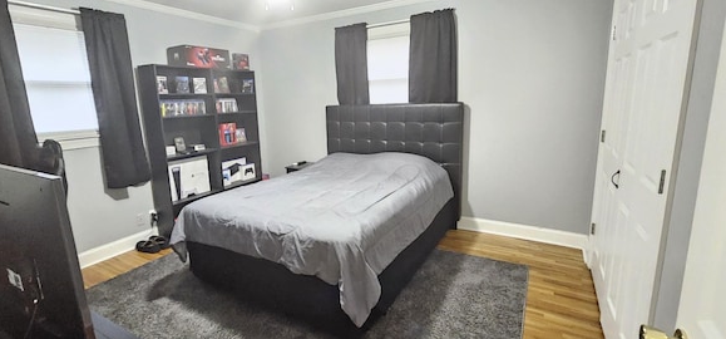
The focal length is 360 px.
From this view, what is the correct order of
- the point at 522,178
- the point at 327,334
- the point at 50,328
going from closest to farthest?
1. the point at 50,328
2. the point at 327,334
3. the point at 522,178

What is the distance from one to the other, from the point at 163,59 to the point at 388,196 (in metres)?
2.81

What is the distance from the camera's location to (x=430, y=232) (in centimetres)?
312

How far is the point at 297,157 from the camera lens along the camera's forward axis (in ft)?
15.7

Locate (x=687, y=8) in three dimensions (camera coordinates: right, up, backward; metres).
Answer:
(1.03, 0.51, -1.16)

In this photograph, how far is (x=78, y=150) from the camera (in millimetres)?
3079

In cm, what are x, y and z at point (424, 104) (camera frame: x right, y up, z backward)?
(62, 66, -367)

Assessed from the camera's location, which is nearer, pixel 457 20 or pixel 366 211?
pixel 366 211

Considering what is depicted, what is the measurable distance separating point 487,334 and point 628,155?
4.14 feet

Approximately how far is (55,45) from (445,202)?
3644 mm

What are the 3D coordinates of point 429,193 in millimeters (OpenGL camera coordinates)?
(560, -207, -3052)

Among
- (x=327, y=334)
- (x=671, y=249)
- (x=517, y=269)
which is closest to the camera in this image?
(x=671, y=249)

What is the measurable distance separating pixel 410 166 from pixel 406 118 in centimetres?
70

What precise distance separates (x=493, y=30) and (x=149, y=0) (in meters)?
3.28

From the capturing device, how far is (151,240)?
350 cm

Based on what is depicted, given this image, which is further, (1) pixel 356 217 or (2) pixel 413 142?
(2) pixel 413 142

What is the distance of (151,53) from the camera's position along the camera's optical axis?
11.6ft

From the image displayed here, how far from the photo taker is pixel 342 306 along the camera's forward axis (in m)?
1.94

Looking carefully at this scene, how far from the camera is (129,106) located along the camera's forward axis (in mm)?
3324

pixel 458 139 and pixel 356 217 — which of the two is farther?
pixel 458 139

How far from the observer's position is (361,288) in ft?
6.58

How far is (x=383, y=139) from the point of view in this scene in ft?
13.0

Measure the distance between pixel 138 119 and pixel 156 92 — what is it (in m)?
0.32
